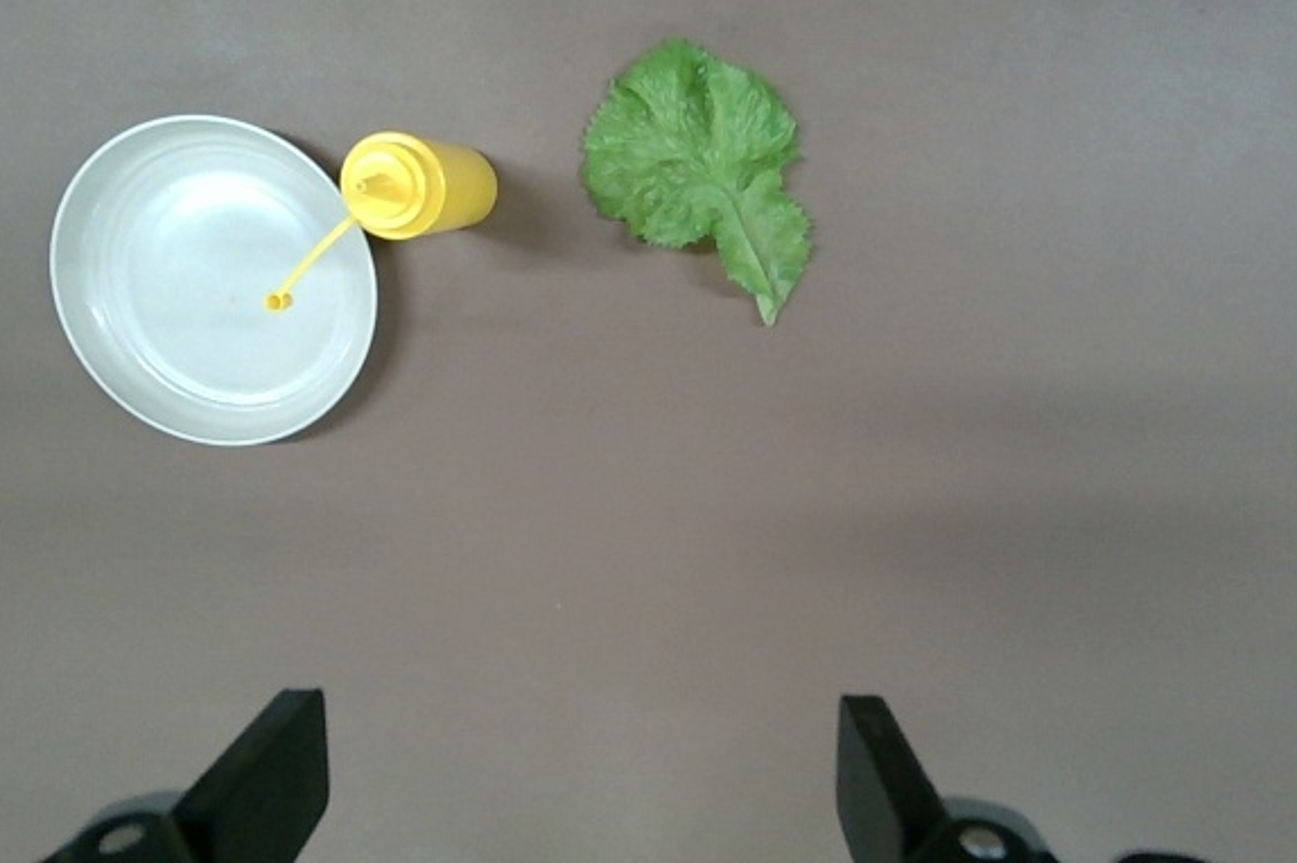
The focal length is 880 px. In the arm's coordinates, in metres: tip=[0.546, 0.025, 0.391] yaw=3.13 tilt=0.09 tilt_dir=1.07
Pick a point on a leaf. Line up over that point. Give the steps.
Leaf: pixel (690, 143)
Spot straight below the gripper: (649, 370)
Gap right in the picture ≈ 0.025 m
Gap up in the picture ≈ 0.136 m
Picture right, in the arm's axes = (cos(yaw), sin(yaw)) = (cos(3.13), sin(3.13)) = (-1.000, 0.012)
Picture up, in the arm's axes = (-sin(yaw), cos(yaw)) = (-0.012, -1.000)
Move = gap right × picture right + gap up × picture up = 0.025 × (-1.000, 0.012) + 0.136 × (-0.012, -1.000) = (-0.027, -0.136) m
Goal = tip + move = (0.546, 0.025) + (-0.027, -0.136) = (0.519, -0.111) m
Distance to move = √((-0.027)² + (-0.136)²) = 0.139 m
Lined up already (within 0.02 m)? 0.139 ≥ 0.02, so no
